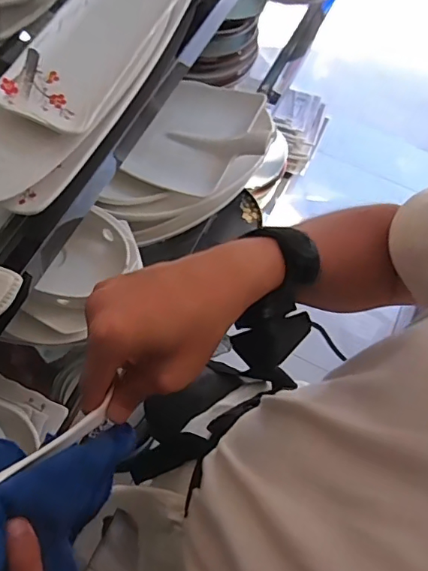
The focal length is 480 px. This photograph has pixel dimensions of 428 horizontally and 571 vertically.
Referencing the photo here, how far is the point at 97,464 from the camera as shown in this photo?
0.28 m

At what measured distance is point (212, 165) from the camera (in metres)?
0.90

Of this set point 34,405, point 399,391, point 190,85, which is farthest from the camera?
point 190,85

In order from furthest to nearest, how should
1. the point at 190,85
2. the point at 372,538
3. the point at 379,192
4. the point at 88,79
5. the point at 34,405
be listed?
the point at 379,192, the point at 190,85, the point at 34,405, the point at 88,79, the point at 372,538

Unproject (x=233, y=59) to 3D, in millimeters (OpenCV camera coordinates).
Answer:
(25, -481, 1098)

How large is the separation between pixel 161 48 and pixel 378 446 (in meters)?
0.53

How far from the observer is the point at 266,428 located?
0.37 meters

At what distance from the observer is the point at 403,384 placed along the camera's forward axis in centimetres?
27.4

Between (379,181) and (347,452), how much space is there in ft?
5.69

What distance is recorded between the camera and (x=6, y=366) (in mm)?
1114

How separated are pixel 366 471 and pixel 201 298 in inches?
4.97

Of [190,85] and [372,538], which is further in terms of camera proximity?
[190,85]

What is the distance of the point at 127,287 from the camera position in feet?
0.90

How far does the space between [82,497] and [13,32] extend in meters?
0.64

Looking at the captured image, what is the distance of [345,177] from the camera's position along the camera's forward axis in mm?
1854

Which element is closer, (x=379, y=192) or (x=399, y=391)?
(x=399, y=391)

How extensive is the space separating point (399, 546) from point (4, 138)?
0.49 m

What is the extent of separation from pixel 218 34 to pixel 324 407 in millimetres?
915

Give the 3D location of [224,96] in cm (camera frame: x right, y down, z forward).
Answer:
(0.7, -35.5, 96.4)

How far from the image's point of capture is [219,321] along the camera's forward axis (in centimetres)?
28.4

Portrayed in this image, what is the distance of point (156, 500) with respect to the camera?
0.45 metres

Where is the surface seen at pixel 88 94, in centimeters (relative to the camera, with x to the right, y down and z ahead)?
(-14.5, -20.9, 53.3)

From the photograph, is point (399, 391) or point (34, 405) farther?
point (34, 405)
